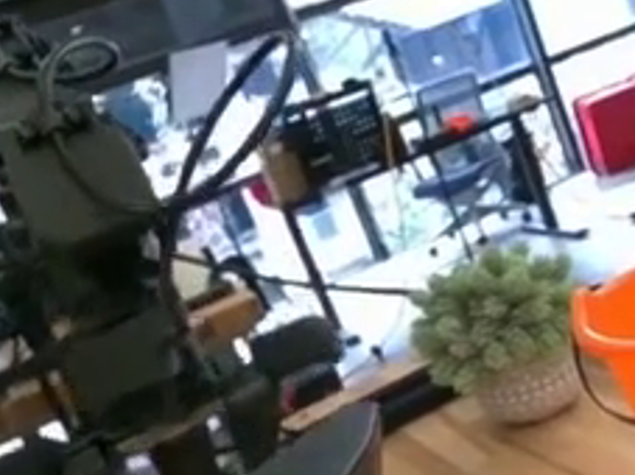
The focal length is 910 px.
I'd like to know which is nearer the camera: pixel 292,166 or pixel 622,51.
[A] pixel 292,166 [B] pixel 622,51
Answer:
[A]
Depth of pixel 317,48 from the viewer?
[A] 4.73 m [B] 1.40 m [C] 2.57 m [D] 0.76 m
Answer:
[A]
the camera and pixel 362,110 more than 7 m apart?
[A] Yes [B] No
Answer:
[B]
